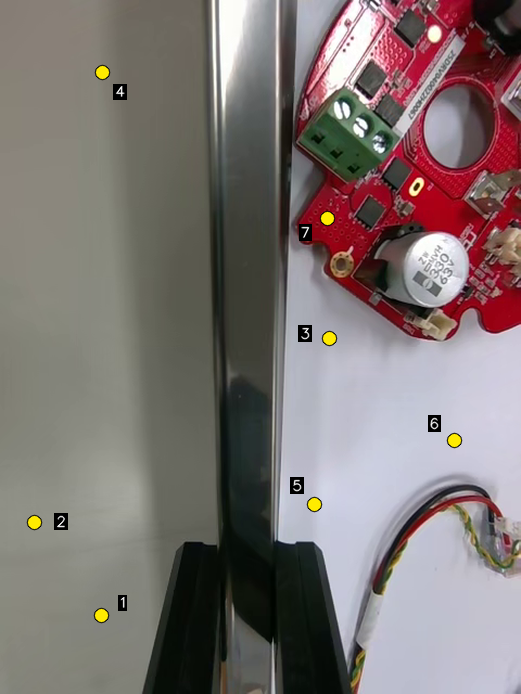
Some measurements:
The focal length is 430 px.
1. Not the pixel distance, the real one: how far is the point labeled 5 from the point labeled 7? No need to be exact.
~0.09 metres
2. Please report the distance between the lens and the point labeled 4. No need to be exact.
~0.09 metres
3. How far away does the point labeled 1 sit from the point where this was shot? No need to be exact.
~0.13 metres
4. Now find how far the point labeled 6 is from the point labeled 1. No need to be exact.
~0.13 metres
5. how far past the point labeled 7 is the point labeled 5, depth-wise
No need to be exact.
~0.03 metres
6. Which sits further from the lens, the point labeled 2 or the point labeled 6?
the point labeled 6
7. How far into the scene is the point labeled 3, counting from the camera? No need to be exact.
~0.12 metres
